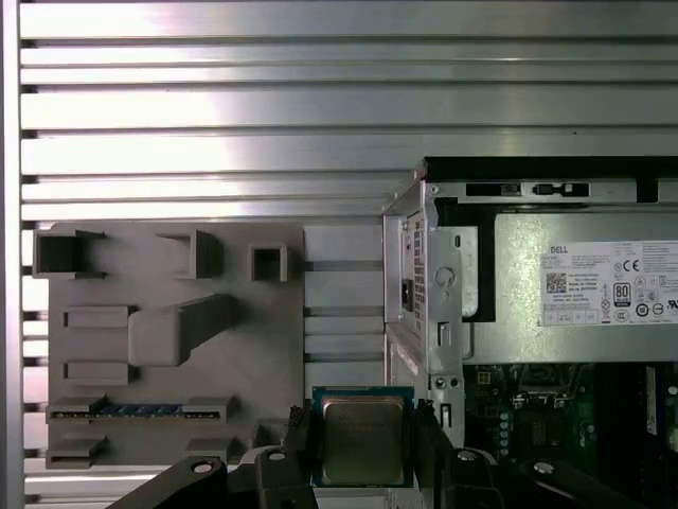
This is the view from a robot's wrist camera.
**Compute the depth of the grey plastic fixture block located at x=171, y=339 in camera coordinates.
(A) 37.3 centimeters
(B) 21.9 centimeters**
(B)

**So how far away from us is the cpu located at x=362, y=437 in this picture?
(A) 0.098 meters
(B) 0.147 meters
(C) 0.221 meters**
(B)

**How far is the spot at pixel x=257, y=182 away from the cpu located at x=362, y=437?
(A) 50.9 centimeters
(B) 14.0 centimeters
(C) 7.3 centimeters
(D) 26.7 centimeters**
(D)

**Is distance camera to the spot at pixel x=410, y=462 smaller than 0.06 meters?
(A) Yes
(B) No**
(B)

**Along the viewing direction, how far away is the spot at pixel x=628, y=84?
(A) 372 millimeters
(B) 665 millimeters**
(A)

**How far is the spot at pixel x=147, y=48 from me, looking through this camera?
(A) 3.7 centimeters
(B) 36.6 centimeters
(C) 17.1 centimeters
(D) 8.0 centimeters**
(B)

